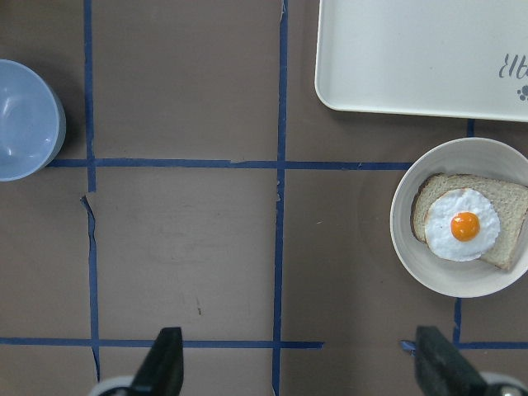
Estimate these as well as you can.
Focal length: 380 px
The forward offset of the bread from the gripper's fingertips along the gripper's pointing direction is 31.9 cm.
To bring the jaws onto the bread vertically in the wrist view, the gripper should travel 2.6 cm up.
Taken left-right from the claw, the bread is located 29.0 cm to the right.
